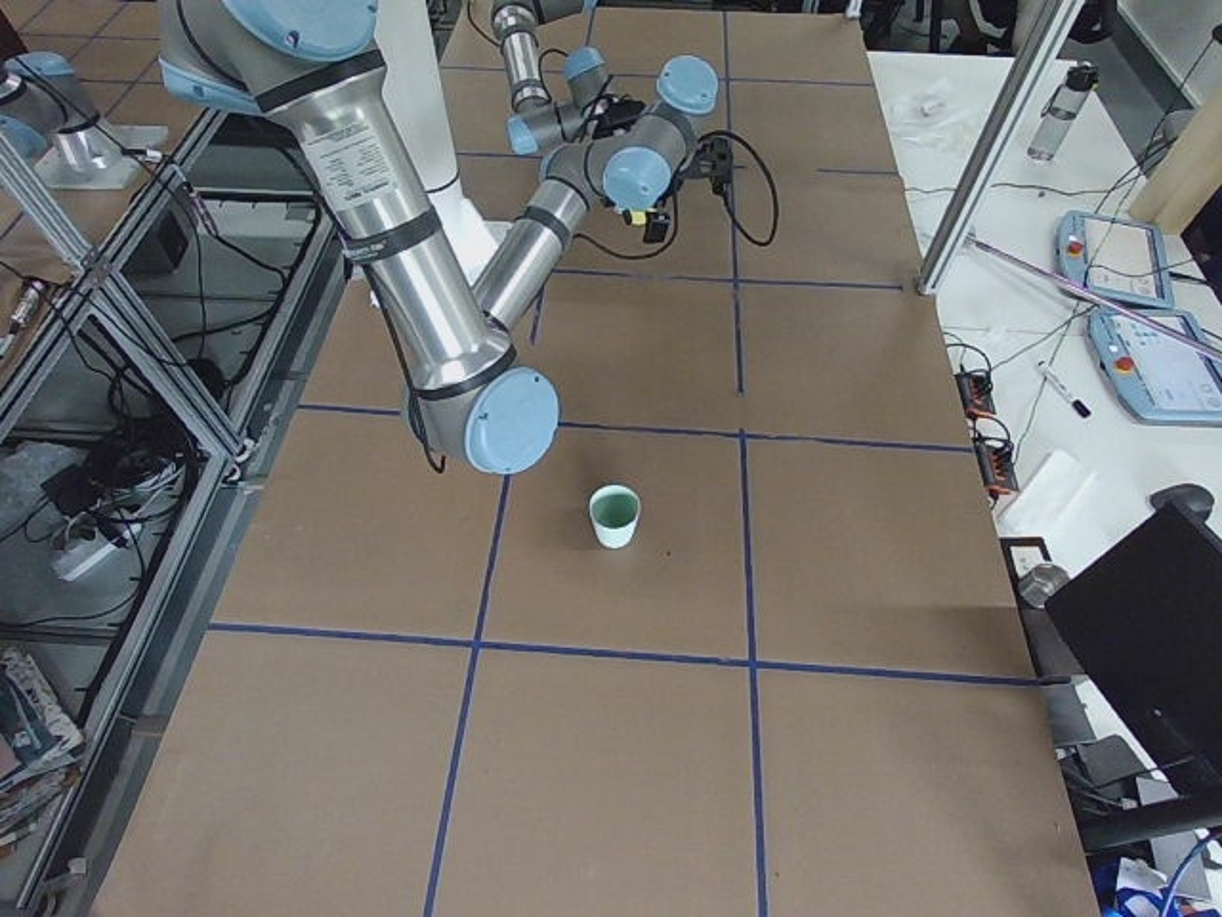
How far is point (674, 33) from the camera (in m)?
2.073
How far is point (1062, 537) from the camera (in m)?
1.239
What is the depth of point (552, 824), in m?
0.891
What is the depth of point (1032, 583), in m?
1.086
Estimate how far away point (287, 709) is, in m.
0.972
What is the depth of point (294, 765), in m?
0.931
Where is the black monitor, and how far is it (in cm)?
(1138, 627), 83.9 cm
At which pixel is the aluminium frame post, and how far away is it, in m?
(1049, 33), 1.016 m
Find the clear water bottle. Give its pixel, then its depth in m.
(1066, 102), 1.814 m
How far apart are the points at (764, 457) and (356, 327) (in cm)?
82.5
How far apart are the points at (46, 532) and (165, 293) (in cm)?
92.6
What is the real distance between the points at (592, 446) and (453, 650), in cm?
41.0
